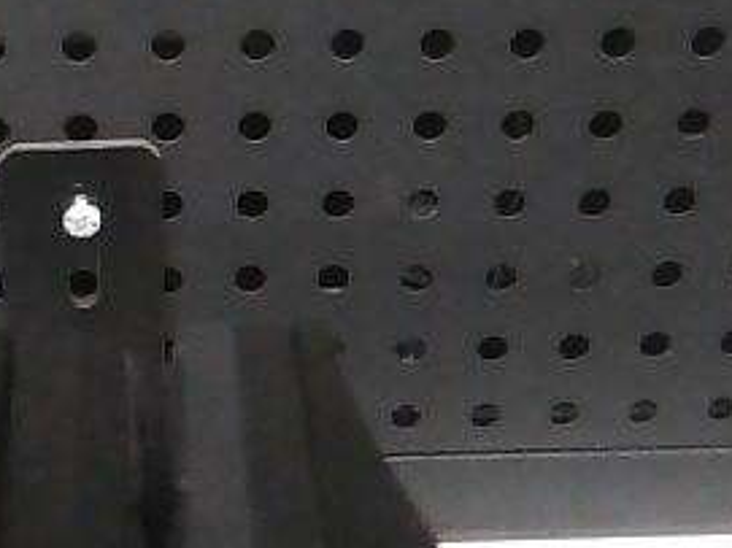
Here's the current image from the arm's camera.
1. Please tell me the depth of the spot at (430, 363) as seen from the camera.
Roughly 270 millimeters
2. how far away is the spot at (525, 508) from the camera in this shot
Roughly 290 millimeters
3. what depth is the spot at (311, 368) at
Roughly 104 millimeters
